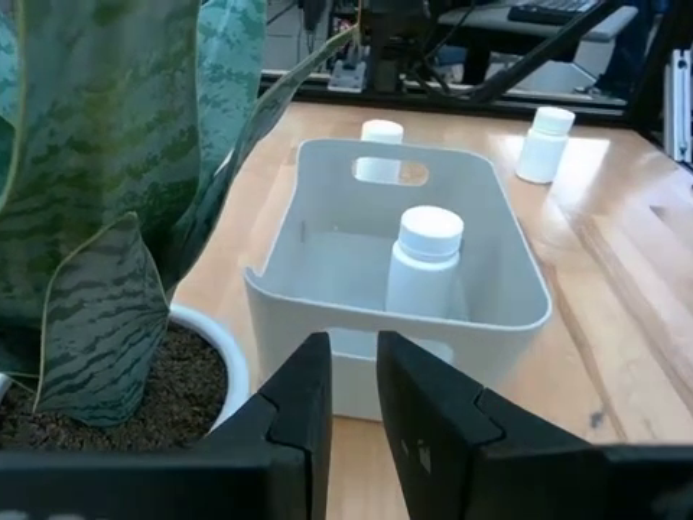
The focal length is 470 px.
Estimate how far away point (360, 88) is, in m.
0.675
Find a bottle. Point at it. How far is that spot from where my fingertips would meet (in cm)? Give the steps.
Where the fingertips would meet: at (350, 346), depth ≈ 11.0 cm
Bottle: at (549, 135), depth ≈ 46.0 cm
Forward = object depth - fingertip depth = 46.0 - 11.0 = 35.0 cm
Right of the fingertips ≈ 23.0 cm
Down from the fingertips ≈ -14.8 cm
Distance = √(forward² + right² + down²) = √(35.0² + 23.0² + (-14.8)²) = 44.4 cm
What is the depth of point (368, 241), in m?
0.377
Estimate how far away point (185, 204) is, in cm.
11.5
